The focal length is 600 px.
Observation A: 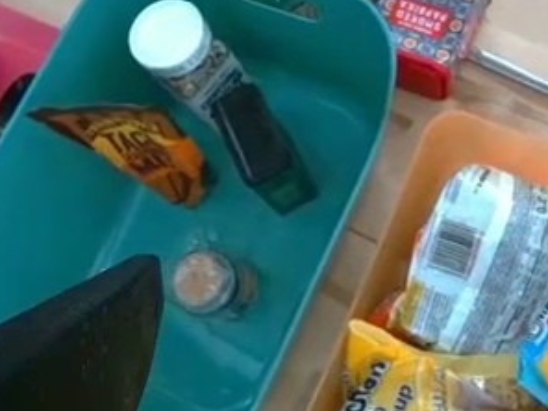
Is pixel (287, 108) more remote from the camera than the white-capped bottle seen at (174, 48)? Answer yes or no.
yes
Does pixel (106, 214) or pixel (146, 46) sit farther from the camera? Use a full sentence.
Of the pair pixel (106, 214) and pixel (146, 46), the one farther out is pixel (106, 214).
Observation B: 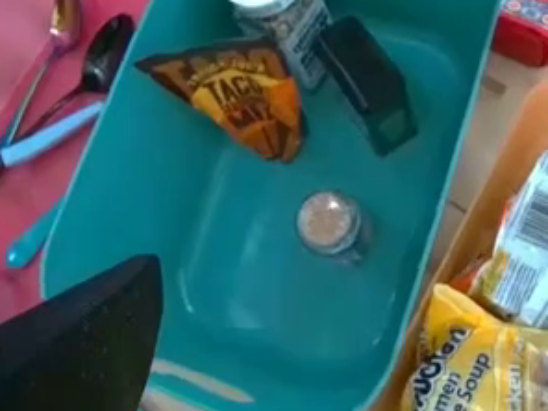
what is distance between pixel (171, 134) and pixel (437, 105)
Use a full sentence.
The actual distance between pixel (171, 134) and pixel (437, 105) is close to 17.4 centimeters.
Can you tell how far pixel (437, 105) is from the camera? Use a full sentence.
The distance from the camera to pixel (437, 105) is 39.1 centimeters.
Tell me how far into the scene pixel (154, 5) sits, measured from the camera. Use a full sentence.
Pixel (154, 5) appears at a camera distance of 33.9 centimeters.
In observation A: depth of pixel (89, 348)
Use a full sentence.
Pixel (89, 348) is at a depth of 8.3 centimeters.
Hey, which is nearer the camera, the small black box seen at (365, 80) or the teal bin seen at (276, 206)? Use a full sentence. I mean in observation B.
Looking at the small black box seen at (365, 80) and the teal bin seen at (276, 206), the camera sits closer to the small black box.
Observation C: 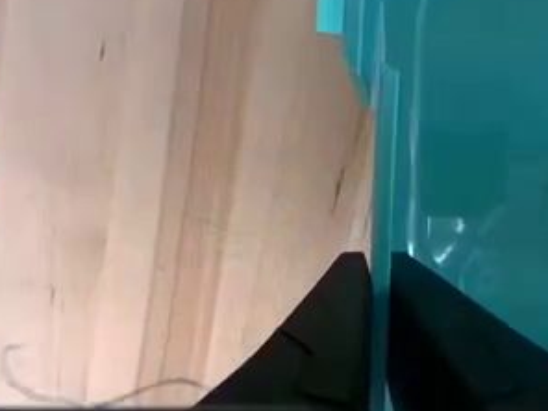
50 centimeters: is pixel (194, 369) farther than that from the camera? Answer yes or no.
no
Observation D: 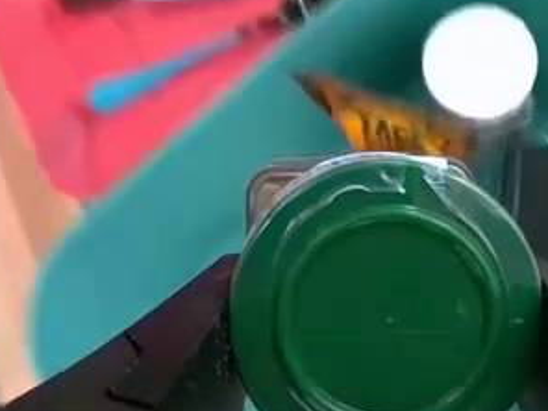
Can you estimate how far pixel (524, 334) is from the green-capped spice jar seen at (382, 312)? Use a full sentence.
Taking depth into account, the green-capped spice jar seen at (382, 312) and pixel (524, 334) are 2.0 centimeters apart.
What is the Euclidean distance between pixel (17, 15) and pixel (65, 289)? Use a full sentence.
A string stretched from pixel (17, 15) to pixel (65, 289) would measure 24.5 centimeters.
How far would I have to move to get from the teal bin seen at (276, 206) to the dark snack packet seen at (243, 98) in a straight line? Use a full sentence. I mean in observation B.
The vector from the teal bin seen at (276, 206) to the dark snack packet seen at (243, 98) has a length of 8.9 centimeters.
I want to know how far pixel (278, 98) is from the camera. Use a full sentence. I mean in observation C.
The distance from the camera to pixel (278, 98) is 21.1 centimeters.
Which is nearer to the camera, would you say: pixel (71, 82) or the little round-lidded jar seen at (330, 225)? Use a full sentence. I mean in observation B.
Between the little round-lidded jar seen at (330, 225) and pixel (71, 82), the nearer to the camera turns out to be the little round-lidded jar seen at (330, 225).
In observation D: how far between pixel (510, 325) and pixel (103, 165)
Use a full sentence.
A straight line from pixel (510, 325) to pixel (103, 165) would be 35.3 centimeters long.
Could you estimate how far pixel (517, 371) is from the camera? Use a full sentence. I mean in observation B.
Pixel (517, 371) has a depth from the camera of 31.0 centimeters.
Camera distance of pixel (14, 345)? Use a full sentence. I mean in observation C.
Pixel (14, 345) is at a depth of 24.3 centimeters.
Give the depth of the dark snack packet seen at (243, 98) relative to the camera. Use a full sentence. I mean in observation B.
The depth at the dark snack packet seen at (243, 98) is 35.9 centimeters.
